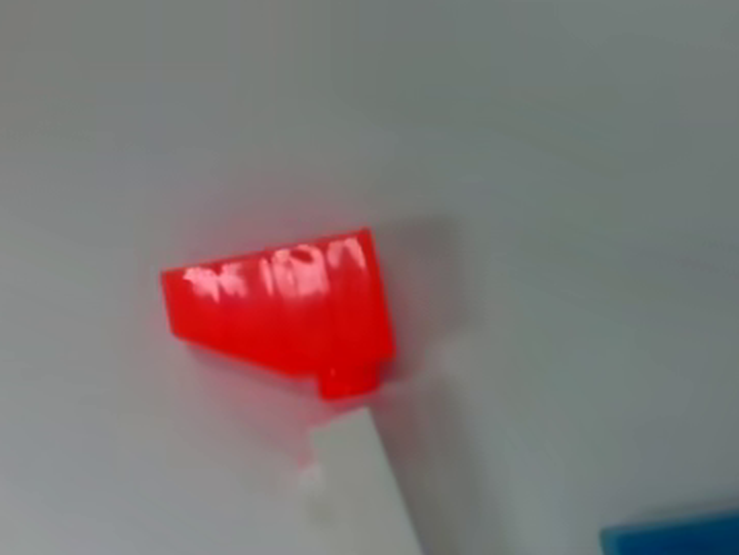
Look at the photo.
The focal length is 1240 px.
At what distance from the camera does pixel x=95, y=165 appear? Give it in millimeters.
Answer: approx. 199 mm
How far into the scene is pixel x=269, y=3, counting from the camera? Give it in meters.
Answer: approx. 0.203 m
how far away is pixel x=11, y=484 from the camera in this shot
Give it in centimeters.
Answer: approx. 19.1 cm
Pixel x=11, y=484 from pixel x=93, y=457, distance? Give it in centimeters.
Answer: approx. 1.3 cm
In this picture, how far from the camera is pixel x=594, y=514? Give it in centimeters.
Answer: approx. 19.2 cm
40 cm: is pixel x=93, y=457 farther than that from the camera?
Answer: no
